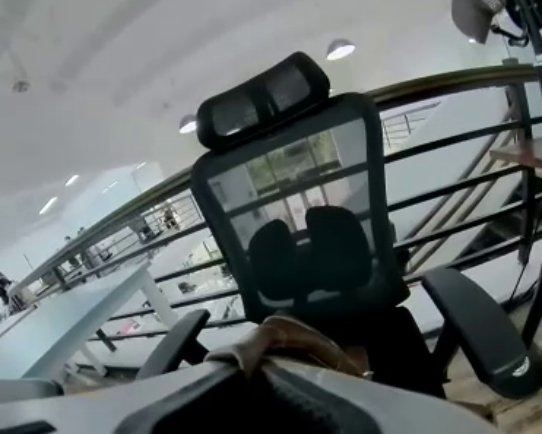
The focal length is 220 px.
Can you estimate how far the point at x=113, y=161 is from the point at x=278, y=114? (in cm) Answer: approximately 466.8 centimetres
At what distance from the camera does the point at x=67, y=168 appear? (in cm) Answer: approximately 283.1 centimetres
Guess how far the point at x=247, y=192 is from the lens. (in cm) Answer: approximately 59.4 centimetres
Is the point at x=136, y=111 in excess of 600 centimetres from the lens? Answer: nope
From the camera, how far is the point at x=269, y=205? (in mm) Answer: approximately 581 millimetres
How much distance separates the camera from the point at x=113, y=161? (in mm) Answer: approximately 3840 millimetres
